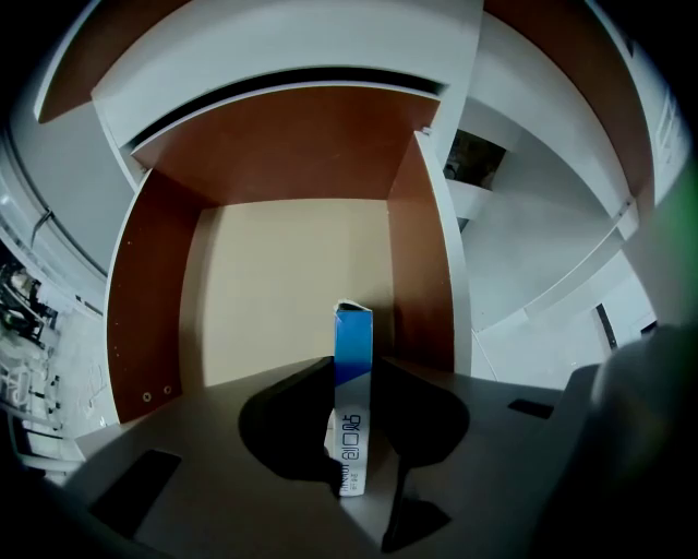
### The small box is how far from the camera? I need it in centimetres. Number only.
9.4

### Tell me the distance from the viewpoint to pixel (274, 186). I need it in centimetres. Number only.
16.6

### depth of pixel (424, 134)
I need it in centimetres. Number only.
10.4

